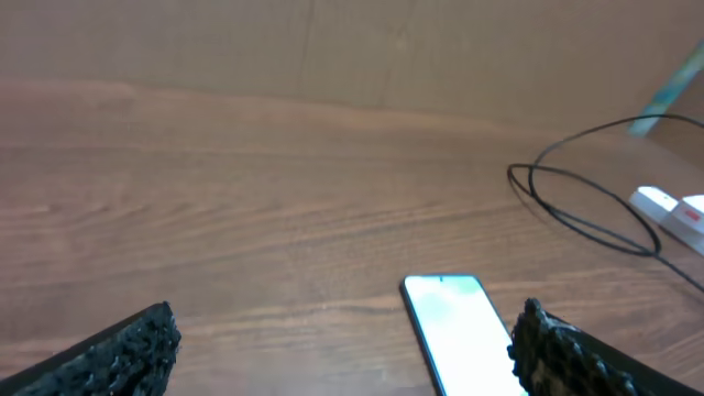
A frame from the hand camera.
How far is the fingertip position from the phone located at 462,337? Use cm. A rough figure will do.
20
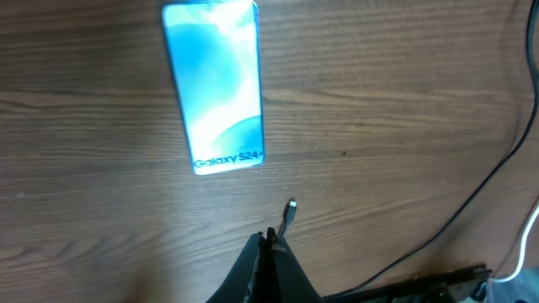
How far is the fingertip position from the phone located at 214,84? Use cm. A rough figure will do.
18
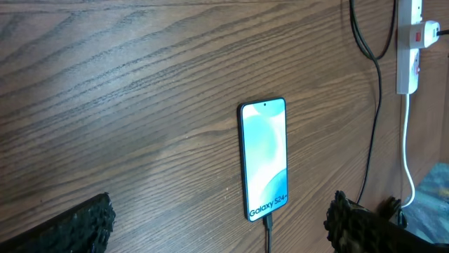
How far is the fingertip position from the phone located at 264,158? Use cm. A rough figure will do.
21
